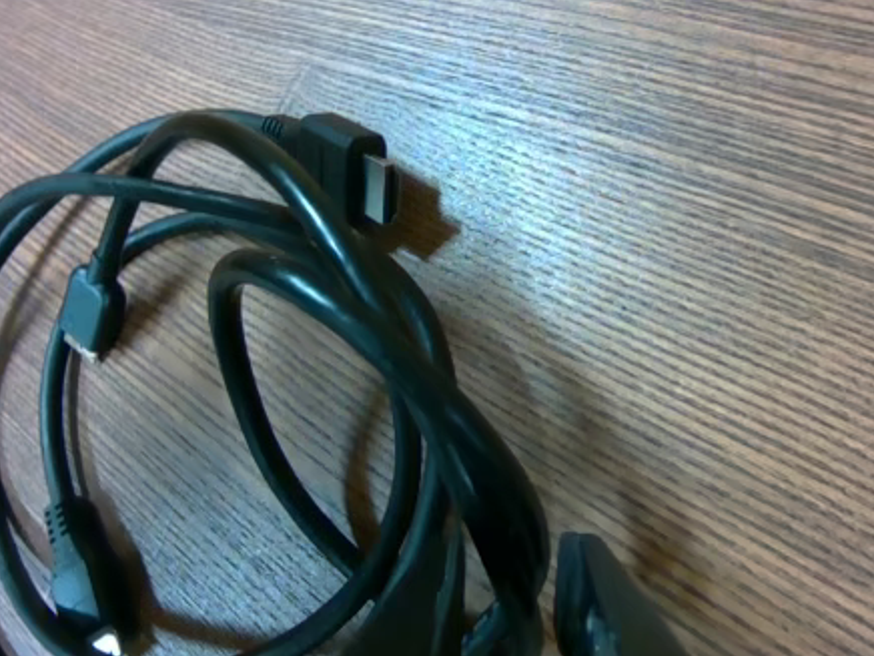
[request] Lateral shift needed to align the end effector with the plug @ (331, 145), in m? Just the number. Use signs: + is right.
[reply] -0.042
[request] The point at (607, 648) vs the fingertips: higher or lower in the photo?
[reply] lower
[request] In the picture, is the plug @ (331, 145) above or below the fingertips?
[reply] above
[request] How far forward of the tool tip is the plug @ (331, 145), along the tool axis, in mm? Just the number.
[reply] 75
